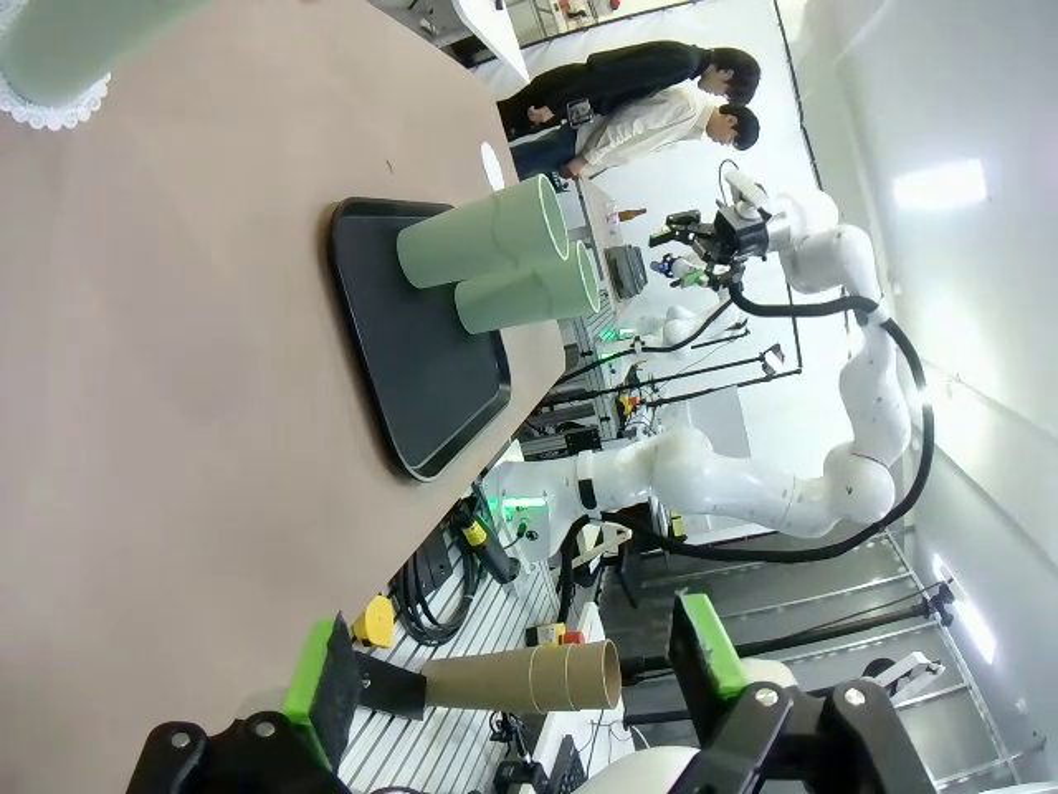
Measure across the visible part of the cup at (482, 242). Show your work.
True span ≈ 7.2 cm
Edge pixels: (472, 201), (490, 274)
Span in pixels = sqrt((490 - 472)^2 + (274 - 201)^2) = 75 px
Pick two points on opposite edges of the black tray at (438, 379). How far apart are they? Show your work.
True span ≈ 26.8 cm
Edge pixels: (378, 201), (463, 448)
Span in pixels = sqrt((463 - 378)^2 + (448 - 201)^2) = 261 px
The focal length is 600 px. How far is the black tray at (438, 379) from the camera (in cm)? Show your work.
Depth = focal length * true span / span in pixels = 600 * 26.8 / 261 = 61.6 cm
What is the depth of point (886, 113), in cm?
283.8
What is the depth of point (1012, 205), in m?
2.029
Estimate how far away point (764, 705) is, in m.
0.097
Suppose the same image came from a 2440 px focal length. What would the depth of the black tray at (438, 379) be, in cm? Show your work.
Depth = focal length * true span / span in pixels = 2440 * 26.8 / 261 = 250.5 cm
